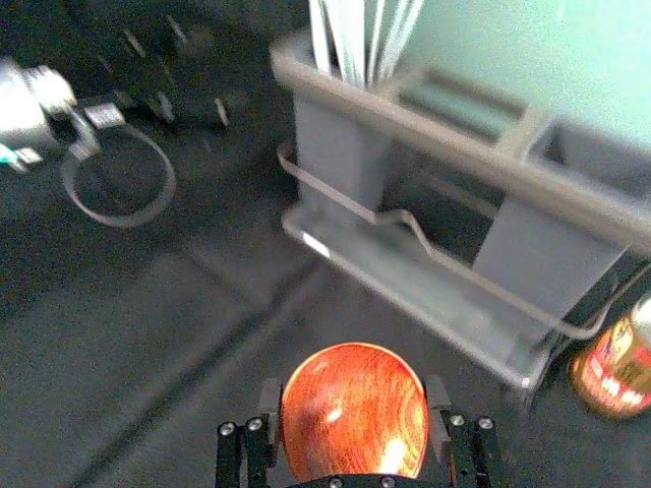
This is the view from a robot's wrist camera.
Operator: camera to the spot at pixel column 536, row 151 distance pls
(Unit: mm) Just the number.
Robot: 202
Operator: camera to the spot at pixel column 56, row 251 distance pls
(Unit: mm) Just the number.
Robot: 352
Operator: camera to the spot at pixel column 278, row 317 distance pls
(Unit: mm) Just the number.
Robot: 316
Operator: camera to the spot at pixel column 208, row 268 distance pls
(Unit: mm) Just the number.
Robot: 341
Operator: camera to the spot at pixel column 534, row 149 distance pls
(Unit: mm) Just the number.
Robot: 197
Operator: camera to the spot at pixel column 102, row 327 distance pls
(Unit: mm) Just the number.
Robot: 310
